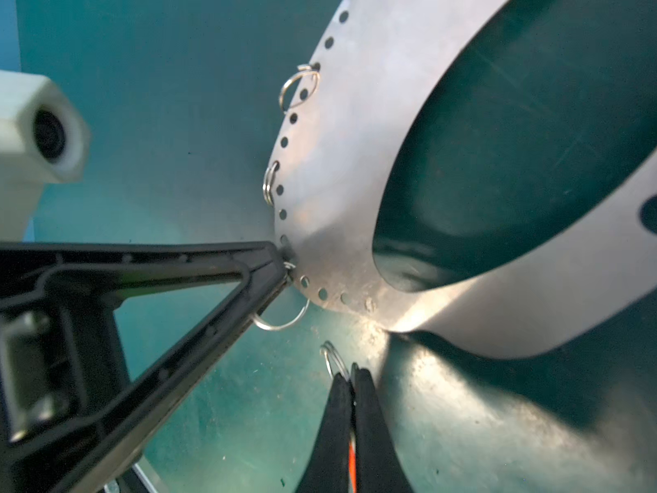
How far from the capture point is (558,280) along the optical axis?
0.264 ft

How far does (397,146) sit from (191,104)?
0.145 meters

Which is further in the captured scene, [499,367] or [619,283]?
[499,367]

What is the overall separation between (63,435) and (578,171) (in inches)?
5.73

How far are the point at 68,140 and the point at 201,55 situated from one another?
0.082 metres

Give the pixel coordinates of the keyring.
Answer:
[269,184]

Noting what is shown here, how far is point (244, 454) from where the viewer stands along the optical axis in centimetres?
19.5

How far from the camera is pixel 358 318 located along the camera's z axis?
0.126m

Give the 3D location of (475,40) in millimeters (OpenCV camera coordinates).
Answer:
(48, -63, 82)

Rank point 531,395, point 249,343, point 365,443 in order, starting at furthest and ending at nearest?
point 249,343 → point 531,395 → point 365,443

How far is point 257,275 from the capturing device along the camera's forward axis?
0.106 meters

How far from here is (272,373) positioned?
0.166m

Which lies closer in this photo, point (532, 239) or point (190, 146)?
point (532, 239)

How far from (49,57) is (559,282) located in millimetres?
473

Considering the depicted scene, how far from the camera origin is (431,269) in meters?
0.103

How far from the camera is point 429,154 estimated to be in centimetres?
9.7

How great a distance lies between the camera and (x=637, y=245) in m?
0.069

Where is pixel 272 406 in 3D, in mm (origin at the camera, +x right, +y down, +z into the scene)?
(-32, 86, 171)
